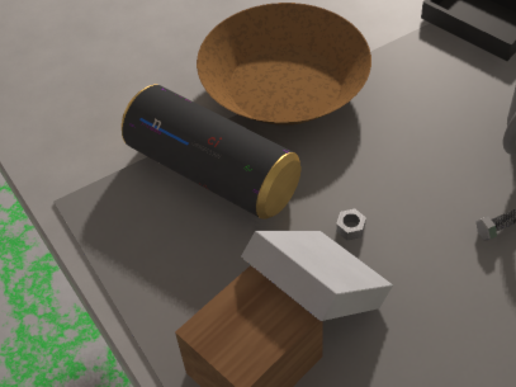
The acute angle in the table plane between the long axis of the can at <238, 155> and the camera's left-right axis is 36 deg.
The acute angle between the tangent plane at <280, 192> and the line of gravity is 0 deg.
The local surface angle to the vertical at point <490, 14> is 90 deg.
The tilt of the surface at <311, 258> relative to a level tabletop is 46 deg.
